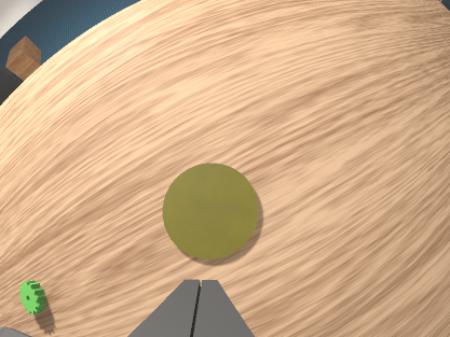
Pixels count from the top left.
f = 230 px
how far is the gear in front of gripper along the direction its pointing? ~3.5 inches
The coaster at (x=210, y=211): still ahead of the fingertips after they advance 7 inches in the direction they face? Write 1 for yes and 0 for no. 0
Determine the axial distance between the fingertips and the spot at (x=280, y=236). ~4.5 inches
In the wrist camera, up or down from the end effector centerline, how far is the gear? down: 4.4 inches
